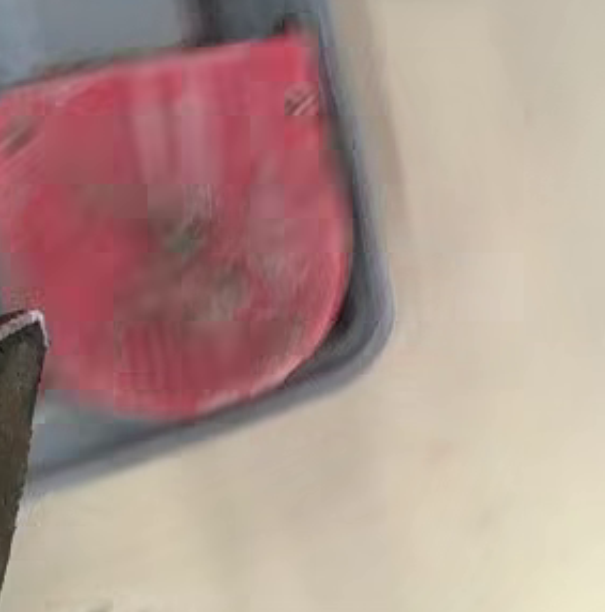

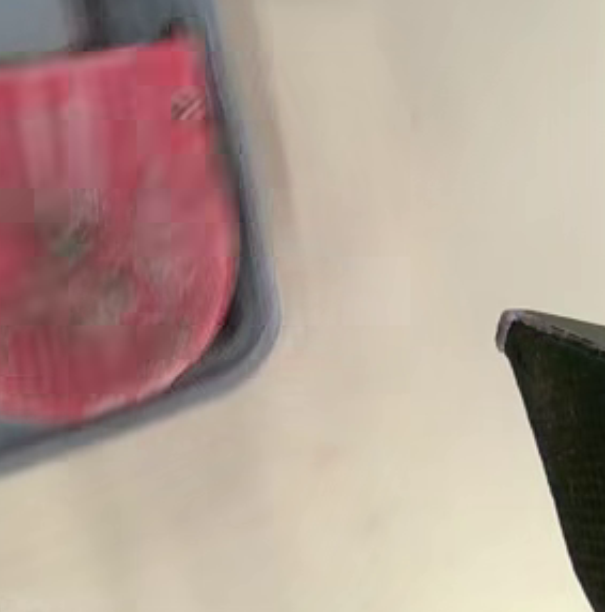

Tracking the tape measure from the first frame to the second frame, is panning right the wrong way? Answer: Yes
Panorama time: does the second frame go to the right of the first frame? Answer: Yes
